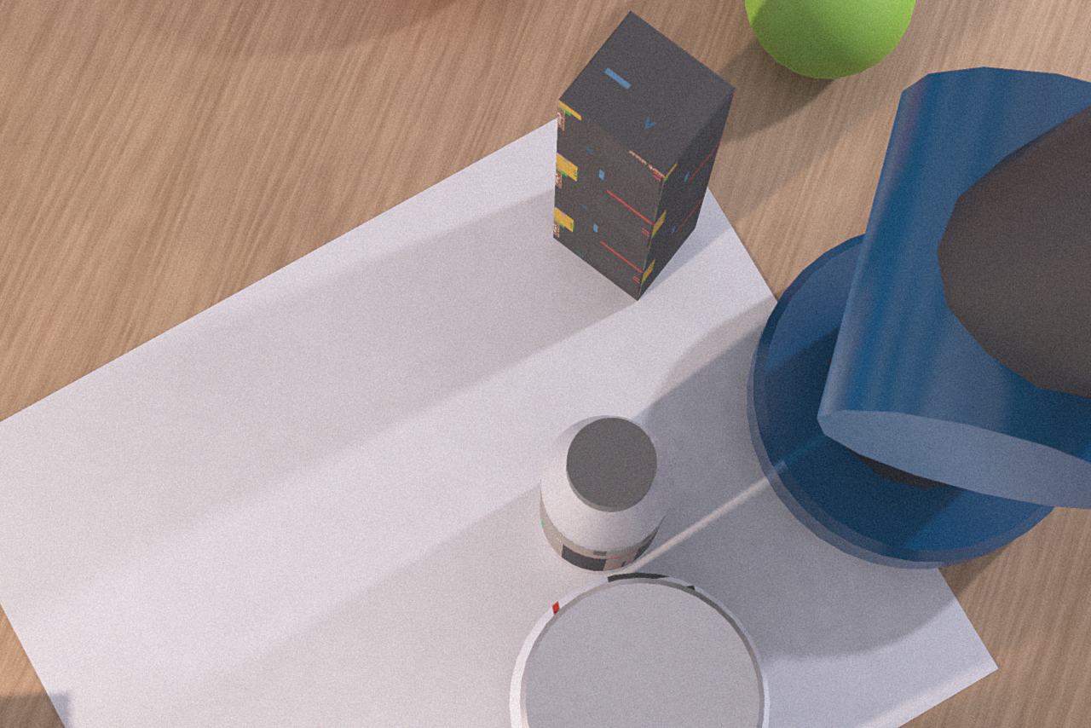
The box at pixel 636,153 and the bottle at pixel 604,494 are one hundred twelve millimetres apart.
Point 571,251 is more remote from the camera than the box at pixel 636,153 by one hundred eighty millimetres.
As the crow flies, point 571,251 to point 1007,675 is two hundred thirty-nine millimetres.
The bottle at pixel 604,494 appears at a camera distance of seven hundred thirty-five millimetres.
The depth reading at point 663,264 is eight hundred eighty-seven millimetres.
